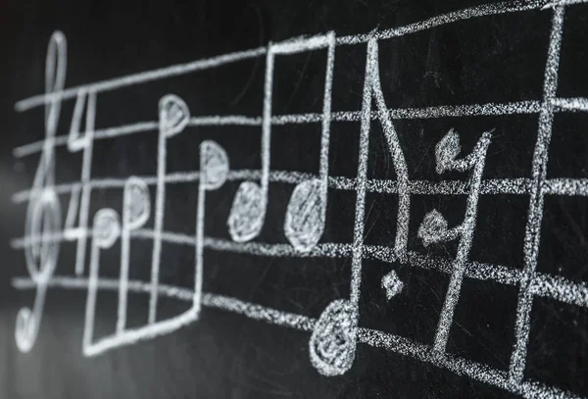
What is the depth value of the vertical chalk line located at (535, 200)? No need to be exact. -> 62 cm.
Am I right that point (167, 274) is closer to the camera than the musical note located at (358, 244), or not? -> No.
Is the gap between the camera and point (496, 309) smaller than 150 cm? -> Yes.
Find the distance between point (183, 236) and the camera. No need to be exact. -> 90 cm.
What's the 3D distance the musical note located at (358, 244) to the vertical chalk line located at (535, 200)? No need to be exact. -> 15 cm.
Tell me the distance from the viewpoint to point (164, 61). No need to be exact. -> 94 cm.
